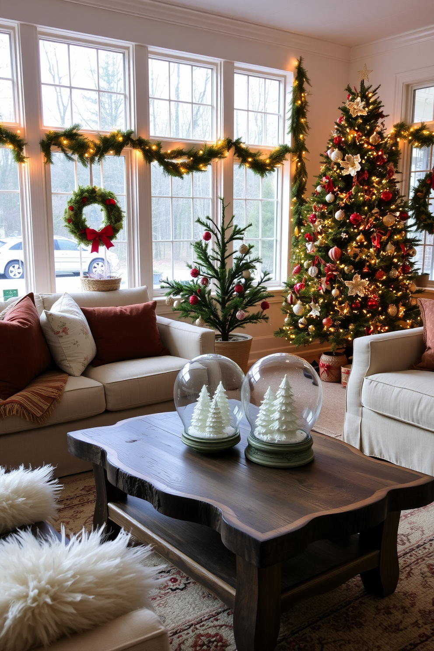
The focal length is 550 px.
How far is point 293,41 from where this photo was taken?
4.93 metres

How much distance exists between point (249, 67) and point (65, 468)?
3744 mm

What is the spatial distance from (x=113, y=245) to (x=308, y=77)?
99.4 inches

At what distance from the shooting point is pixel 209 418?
1.91 m

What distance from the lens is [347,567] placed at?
1.68m

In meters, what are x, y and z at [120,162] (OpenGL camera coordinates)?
(-0.75, 1.28, -4.28)

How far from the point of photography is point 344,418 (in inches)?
142

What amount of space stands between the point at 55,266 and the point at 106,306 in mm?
711

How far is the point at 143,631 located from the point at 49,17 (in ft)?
13.0

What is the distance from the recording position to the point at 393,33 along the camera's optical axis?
4.89 m

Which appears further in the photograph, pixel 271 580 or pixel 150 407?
pixel 150 407

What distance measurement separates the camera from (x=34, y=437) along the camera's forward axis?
269cm

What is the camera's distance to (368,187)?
173 inches

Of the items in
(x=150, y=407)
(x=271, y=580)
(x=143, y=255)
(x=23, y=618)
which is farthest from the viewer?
(x=143, y=255)

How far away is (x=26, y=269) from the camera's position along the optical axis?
3945 mm

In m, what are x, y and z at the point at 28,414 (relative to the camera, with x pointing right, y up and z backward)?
(-0.90, -0.42, -2.60)

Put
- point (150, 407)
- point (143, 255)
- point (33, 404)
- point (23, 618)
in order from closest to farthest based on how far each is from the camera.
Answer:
point (23, 618) < point (33, 404) < point (150, 407) < point (143, 255)

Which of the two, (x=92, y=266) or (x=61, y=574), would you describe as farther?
(x=92, y=266)

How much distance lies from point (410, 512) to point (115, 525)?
132cm

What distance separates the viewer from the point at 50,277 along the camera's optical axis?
13.1 ft

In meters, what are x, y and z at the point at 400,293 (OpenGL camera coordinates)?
(1.51, 0.26, -4.47)

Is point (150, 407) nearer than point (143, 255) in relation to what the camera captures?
Yes

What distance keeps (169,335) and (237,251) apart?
1.03 metres
